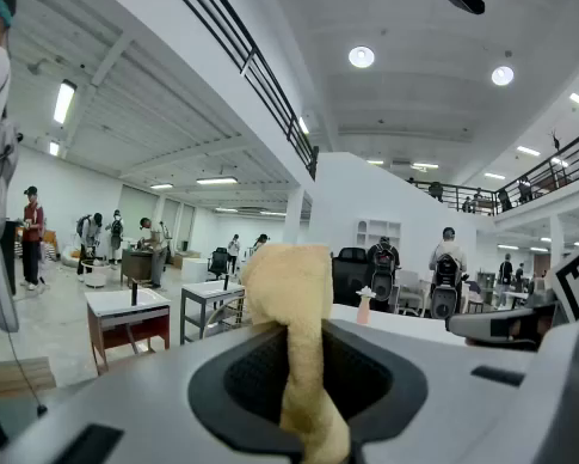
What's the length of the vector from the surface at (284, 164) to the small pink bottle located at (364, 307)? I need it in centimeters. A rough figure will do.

Best guess: 261 cm.

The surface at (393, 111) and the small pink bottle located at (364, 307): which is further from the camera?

The surface at (393, 111).

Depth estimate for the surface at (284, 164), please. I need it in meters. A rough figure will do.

Depth: 2.88 m.

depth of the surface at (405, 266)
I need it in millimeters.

I'd say 3438 mm.

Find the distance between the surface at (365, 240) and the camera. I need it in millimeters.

Around 3732 mm.

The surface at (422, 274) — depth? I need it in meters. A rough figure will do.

Approximately 3.30 m.

